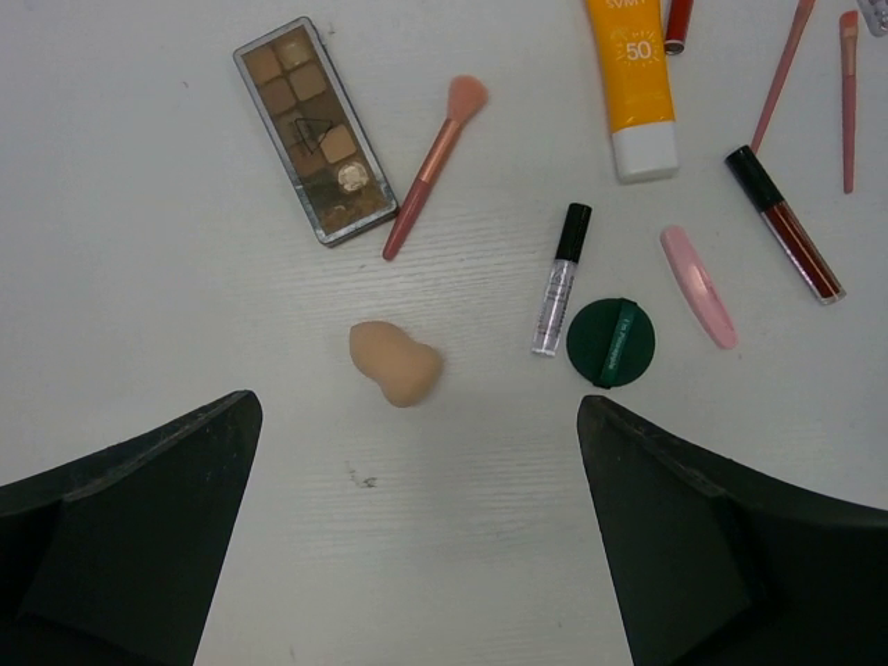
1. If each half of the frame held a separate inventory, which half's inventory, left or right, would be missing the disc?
Left
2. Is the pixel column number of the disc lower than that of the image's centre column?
No
